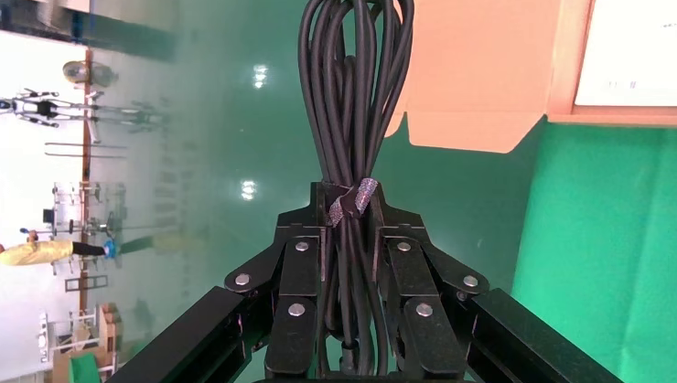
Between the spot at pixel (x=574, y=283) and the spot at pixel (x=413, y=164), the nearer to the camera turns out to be the spot at pixel (x=574, y=283).
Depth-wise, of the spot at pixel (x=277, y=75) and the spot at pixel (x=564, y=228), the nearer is the spot at pixel (x=564, y=228).
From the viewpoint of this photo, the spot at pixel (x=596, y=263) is 41 centimeters away.
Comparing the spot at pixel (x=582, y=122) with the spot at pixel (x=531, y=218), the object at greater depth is the spot at pixel (x=531, y=218).
